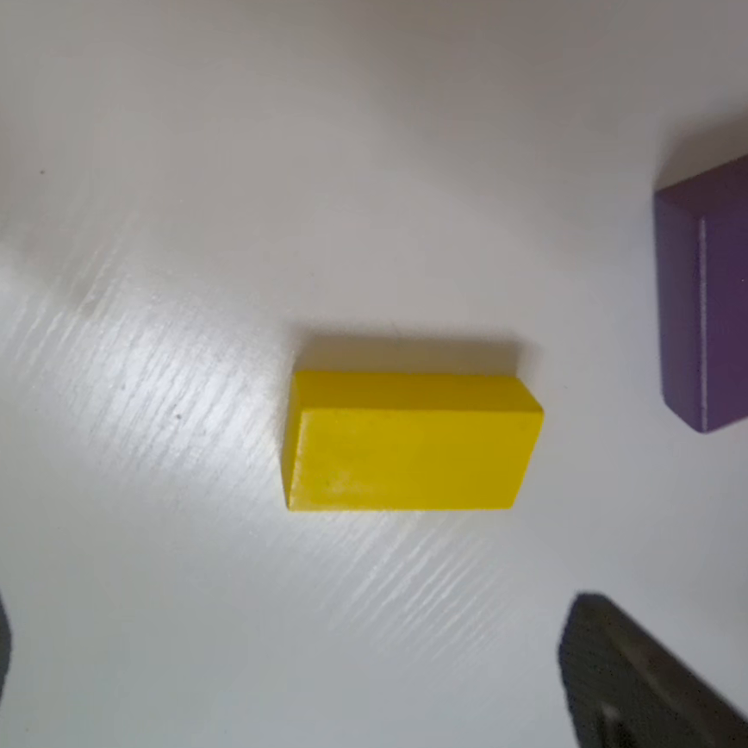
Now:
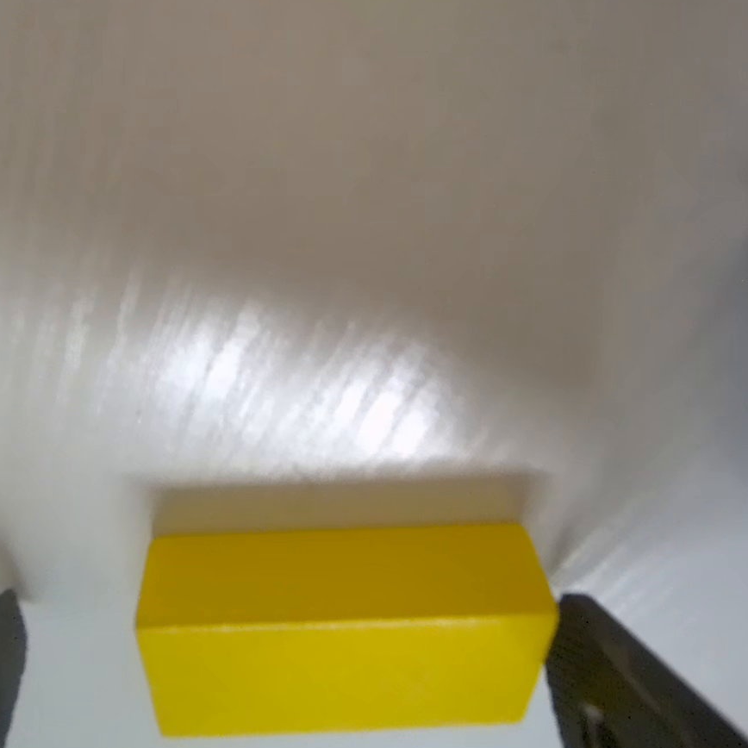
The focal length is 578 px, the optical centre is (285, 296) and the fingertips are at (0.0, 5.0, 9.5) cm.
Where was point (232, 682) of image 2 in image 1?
[350, 458]
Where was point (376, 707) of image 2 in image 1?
[429, 487]
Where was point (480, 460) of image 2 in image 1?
[497, 327]
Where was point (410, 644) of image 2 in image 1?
[459, 431]
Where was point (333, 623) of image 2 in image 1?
[418, 412]
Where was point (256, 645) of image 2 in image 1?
[368, 428]
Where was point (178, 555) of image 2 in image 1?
[316, 380]
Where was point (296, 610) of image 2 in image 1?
[395, 406]
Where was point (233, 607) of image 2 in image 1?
[360, 401]
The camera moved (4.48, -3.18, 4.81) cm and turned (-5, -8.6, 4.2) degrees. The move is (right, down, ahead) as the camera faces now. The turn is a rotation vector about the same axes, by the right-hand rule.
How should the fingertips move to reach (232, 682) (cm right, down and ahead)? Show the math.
In image 1: (350, 458)
Lens distortion: small
With the camera's turn undone = (350, 458) rotated by (5, 8.6, -4.2) degrees = (448, 400)
Shift in y = 400 - 682 = -282 px
Pixels from centre = 400 - 296 = 104 px
Depth = (focal length * move down - pixels from centre * move ahead) / shift = (578 * (-3.18) - 104 * 4.81) / (-282) = (-1838.04 - 500.24) / (-282) = -2338.28 / (-282) = 8.3 cm
Right of the camera: about -0.8 cm
Down from the camera: about 5.2 cm
Offset = (right, down, depth) - fingertips = (-0.8, 5.2, 8.3) - (0.0, 5.0, 9.5) = (-0.8, 0.2, -1.2) cm
Between the fingers? yes
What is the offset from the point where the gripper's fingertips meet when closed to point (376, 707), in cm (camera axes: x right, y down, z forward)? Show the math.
In image 1: (429, 487)
Lens distortion: small
With the camera's turn undone = (429, 487) rotated by (5, 8.6, -4.2) degrees = (533, 426)
Shift in y = 426 - 707 = -281 px
Pixels from centre = 426 - 296 = 130 px
Depth = (focal length * move down - pixels from centre * move ahead) / shift = (578 * (-3.18) - 130 * 4.81) / (-281) = (-1838.04 - 625.3) / (-281) = -2463.34 / (-281) = 8.8 cm
Right of the camera: about 1.4 cm
Down from the camera: about 5.8 cm
Offset = (right, down, depth) - fingertips = (1.4, 5.8, 8.8) - (0.0, 5.0, 9.5) = (1.4, 0.8, -0.7) cm
Between the fingers? yes
